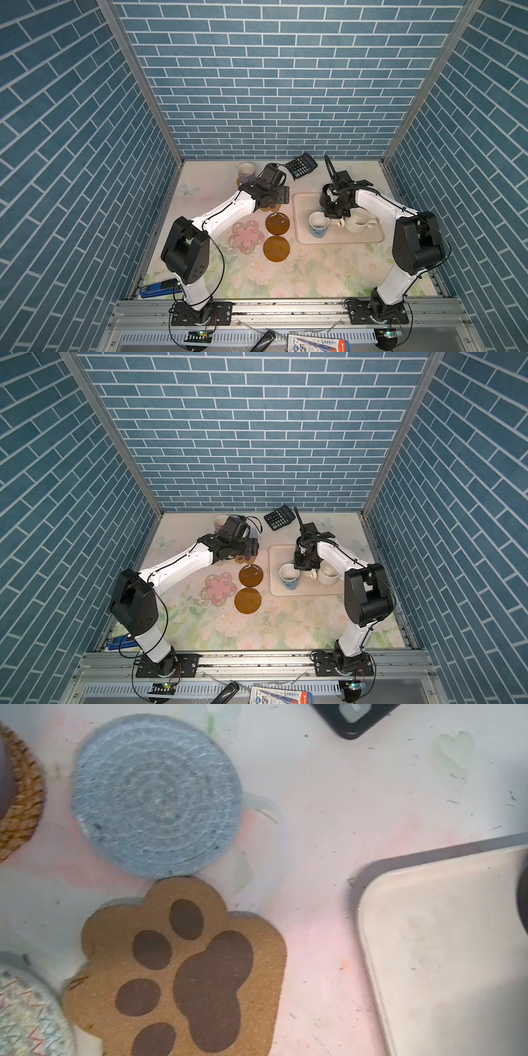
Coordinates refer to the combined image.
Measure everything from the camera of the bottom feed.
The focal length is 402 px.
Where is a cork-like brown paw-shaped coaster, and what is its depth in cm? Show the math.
Pixel: (183, 982)
Opposite edges: (83, 970), (277, 1004)
Size in pixels = sqrt((277 - 83)^2 + (1004 - 970)^2) = 197 px
Actual size: about 11.3 cm
Depth = focal length * actual size / size in pixels = 402 * 11.3 / 197 = 23.1 cm
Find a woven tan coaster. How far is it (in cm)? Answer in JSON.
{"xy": [9, 821], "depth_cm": 23.9}
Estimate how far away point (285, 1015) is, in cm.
25.5
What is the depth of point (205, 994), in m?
0.24
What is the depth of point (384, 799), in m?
0.30
